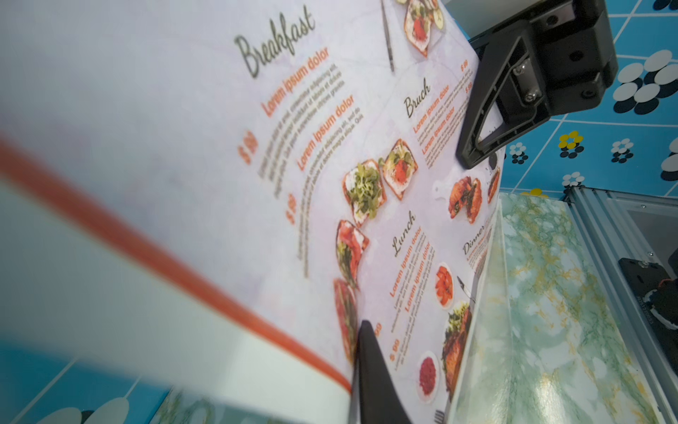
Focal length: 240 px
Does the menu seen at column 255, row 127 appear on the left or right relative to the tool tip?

left

